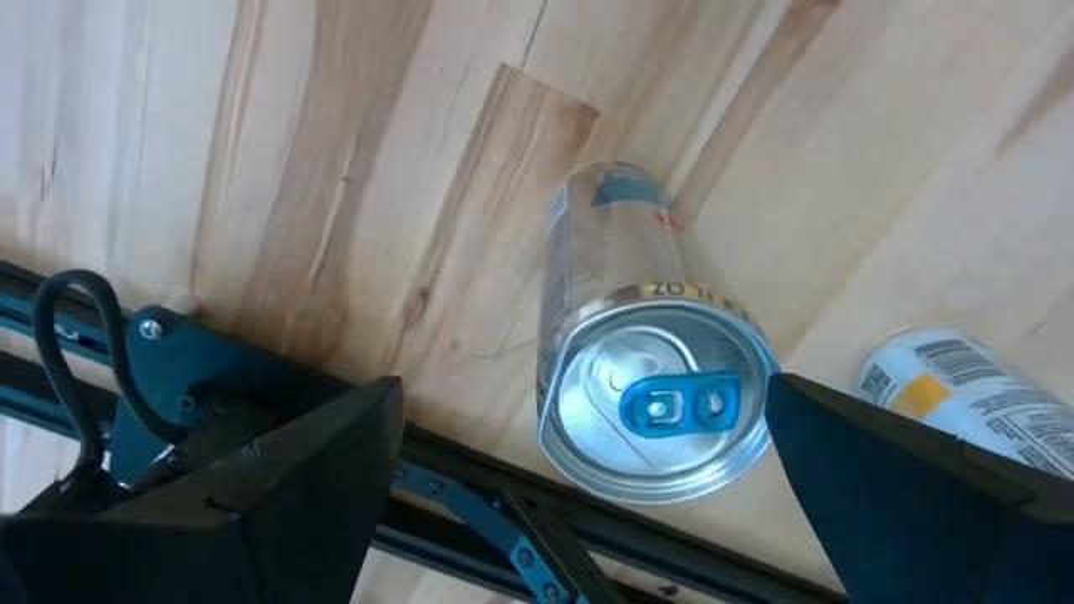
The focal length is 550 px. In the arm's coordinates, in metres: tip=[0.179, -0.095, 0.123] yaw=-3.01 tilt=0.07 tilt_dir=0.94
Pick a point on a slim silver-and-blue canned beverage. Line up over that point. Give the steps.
Slim silver-and-blue canned beverage: at (658, 366)
Going straight down, the gripper lands at: (590, 390)
Gap right in the picture ≈ 0.014 m
Gap up in the picture ≈ 0.005 m
Picture right, in the arm's axes = (cos(yaw), sin(yaw)) = (cos(-3.01), sin(-3.01)) = (-0.991, -0.131)
Picture up, in the arm's axes = (-sin(yaw), cos(yaw)) = (0.131, -0.991)
Move = gap right * picture right + gap up * picture up = 0.014 * (-0.991, -0.131) + 0.005 * (0.131, -0.991) = (-0.013, -0.007) m
Goal = tip + move = (0.179, -0.095) + (-0.013, -0.007) = (0.166, -0.102) m
Distance to move = sqrt((-0.013)^2 + (-0.007)^2) = 0.015 m
Already lined up (within 0.02 m)? 0.015 < 0.02, so yes
